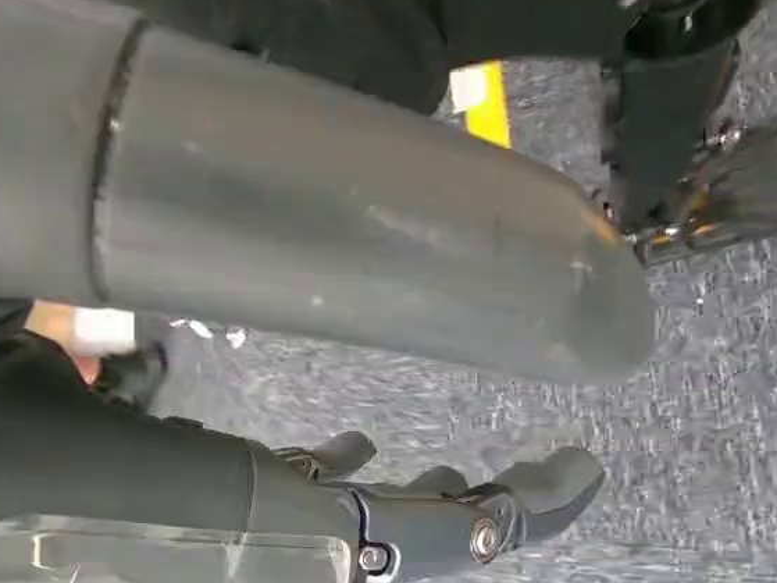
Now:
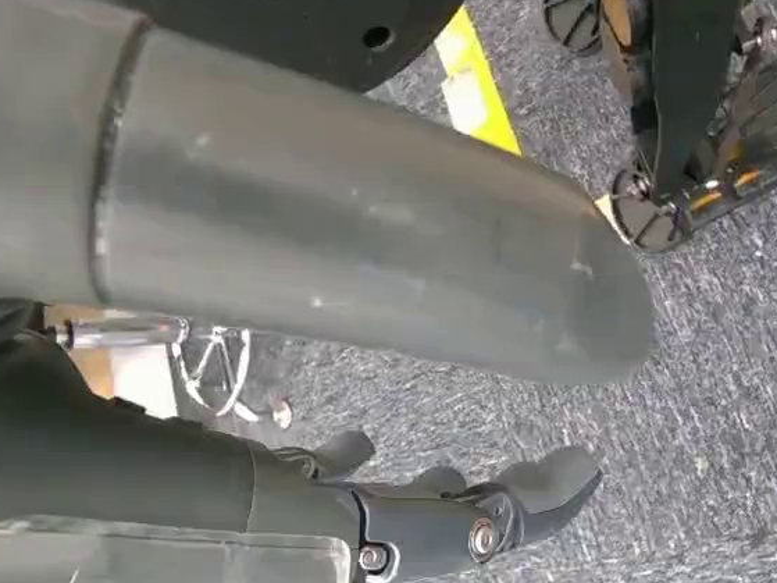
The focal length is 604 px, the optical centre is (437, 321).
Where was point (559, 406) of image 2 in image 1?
[494, 393]
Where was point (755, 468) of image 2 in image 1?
[650, 488]
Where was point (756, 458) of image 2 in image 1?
[653, 480]
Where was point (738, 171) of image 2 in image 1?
[699, 222]
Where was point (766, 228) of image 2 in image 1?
[712, 279]
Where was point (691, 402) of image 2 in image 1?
[609, 418]
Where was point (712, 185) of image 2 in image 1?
[671, 231]
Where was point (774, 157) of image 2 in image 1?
[734, 217]
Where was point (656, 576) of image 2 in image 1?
[544, 560]
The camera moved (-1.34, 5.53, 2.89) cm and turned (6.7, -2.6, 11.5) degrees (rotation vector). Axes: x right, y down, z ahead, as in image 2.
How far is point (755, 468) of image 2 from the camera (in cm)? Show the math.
Same point in image 1: (650, 488)
Lens distortion: small
With the camera's turn undone = (650, 488) rotated by (-6.7, 2.6, -11.5) degrees = (728, 518)
Parallax in y = 518 − 468 = 50 px
Pixels from centre = 518 − 321 = 197 px
Depth = (focal length × move down − pixels from centre × move ahead) ÷ parallax = (604 × 5.53 − 197 × 2.89) ÷ 50 = (3340.12 − 569.33) ÷ 50 = 2770.79 ÷ 50 = 55.4 cm
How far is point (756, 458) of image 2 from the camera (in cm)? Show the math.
Same point in image 1: (653, 480)
Lens distortion: small
With the camera's turn undone = (653, 480) rotated by (-6.7, 2.6, -11.5) degrees = (729, 509)
Parallax in y = 509 − 458 = 51 px
Pixels from centre = 509 − 321 = 188 px
Depth = (focal length × move down − pixels from centre × move ahead) ÷ parallax = (604 × 5.53 − 188 × 2.89) ÷ 51 = (3340.12 − 543.32) ÷ 51 = 2796.8 ÷ 51 = 54.8 cm
